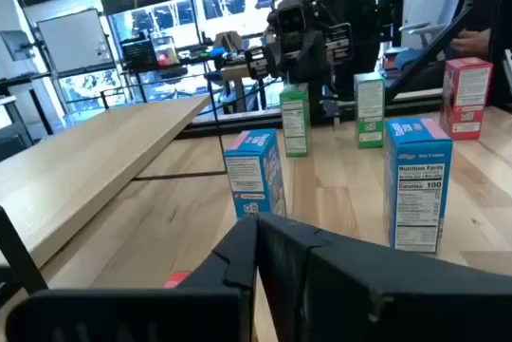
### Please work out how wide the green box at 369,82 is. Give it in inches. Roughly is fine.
Close to 2 inches.

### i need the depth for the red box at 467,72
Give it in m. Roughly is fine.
The camera is 0.47 meters from the red box at 467,72.

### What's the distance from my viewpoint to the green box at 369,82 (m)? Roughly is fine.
0.50 meters or so.

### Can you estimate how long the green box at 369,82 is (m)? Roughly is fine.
About 0.13 meters, I think.

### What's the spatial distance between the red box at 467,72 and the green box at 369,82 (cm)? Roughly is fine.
It comes to 14 centimeters.

